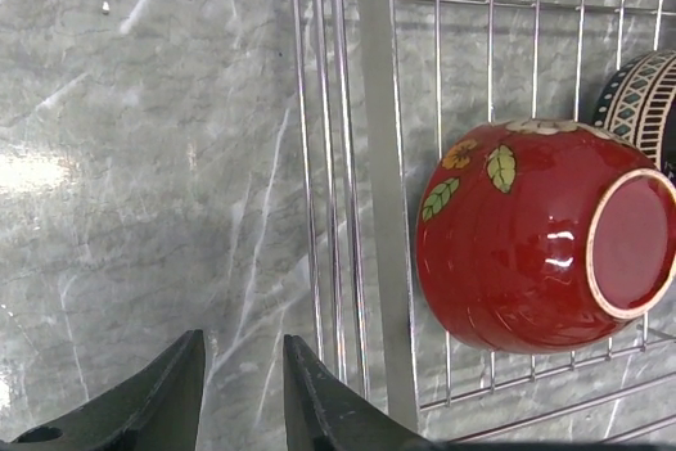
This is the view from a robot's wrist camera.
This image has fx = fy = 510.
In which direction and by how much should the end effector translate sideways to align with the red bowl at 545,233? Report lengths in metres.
right 0.113
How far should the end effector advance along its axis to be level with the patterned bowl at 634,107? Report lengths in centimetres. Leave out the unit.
14.7
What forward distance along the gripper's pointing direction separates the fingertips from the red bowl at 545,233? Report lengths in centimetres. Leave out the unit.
5.7
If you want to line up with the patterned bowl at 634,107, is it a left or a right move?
right
